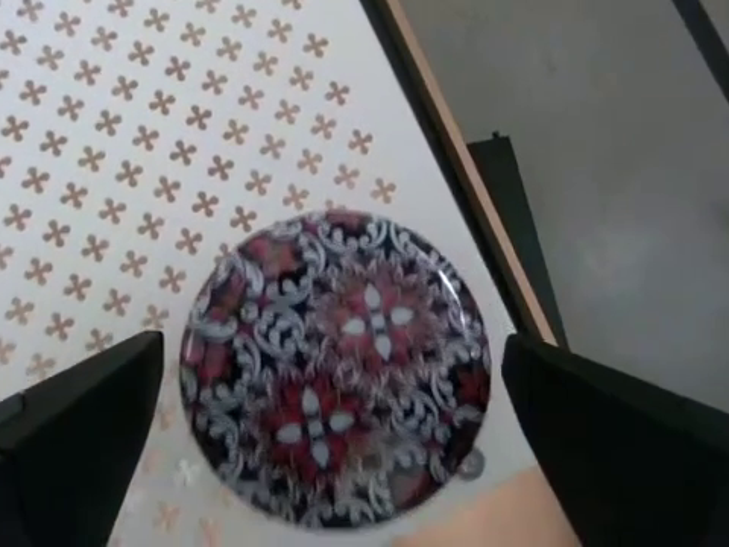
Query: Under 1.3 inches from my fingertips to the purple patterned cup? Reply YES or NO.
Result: YES
